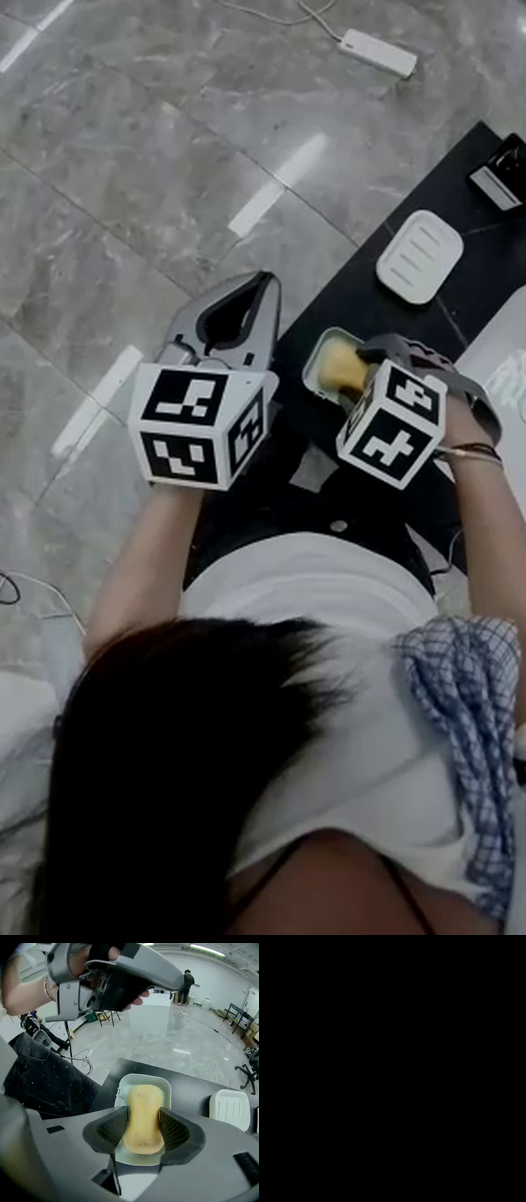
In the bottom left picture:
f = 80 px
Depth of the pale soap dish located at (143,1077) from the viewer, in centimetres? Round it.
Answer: roughly 13 cm
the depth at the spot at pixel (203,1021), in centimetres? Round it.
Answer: roughly 134 cm
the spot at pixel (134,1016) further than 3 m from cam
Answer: no
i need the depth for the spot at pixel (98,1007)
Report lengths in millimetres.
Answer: roughly 98 mm
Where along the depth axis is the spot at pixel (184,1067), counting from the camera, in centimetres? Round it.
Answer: roughly 89 cm
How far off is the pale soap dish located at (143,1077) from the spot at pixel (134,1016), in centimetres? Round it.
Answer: roughly 148 cm
